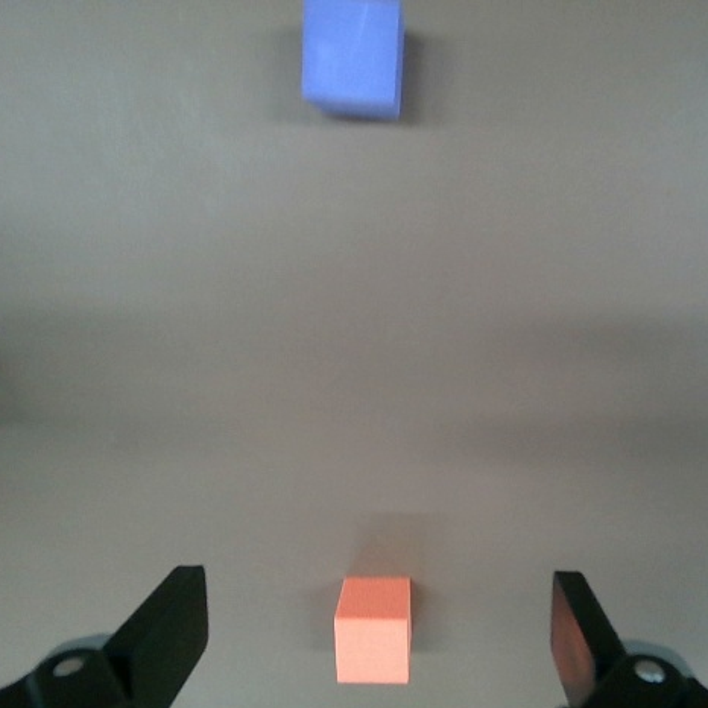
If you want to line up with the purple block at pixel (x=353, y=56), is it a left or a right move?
left

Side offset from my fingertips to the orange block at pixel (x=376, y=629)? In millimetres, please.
25 mm to the left

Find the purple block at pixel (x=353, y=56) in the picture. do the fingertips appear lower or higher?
lower

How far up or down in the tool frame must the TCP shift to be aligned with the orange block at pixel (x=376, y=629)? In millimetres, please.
192 mm down

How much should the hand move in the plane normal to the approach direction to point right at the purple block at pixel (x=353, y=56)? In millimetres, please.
31 mm to the left and 228 mm up

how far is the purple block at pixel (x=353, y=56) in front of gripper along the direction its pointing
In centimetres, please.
22.9 cm

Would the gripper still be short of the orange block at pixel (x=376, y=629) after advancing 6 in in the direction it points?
yes

